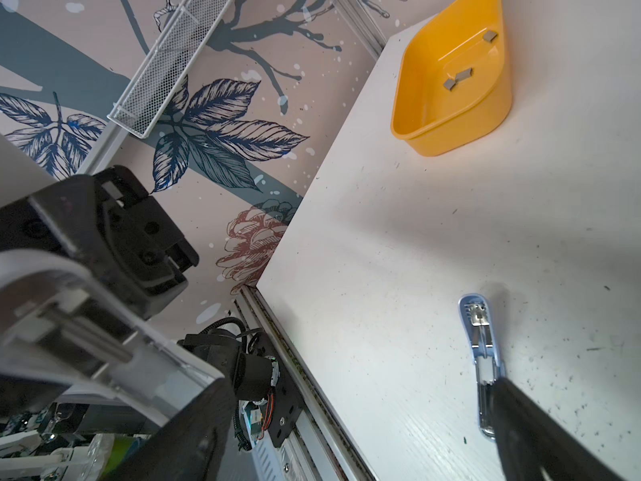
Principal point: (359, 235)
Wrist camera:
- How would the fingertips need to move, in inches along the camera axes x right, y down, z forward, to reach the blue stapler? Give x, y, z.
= (4.3, 1.3, 6.1)
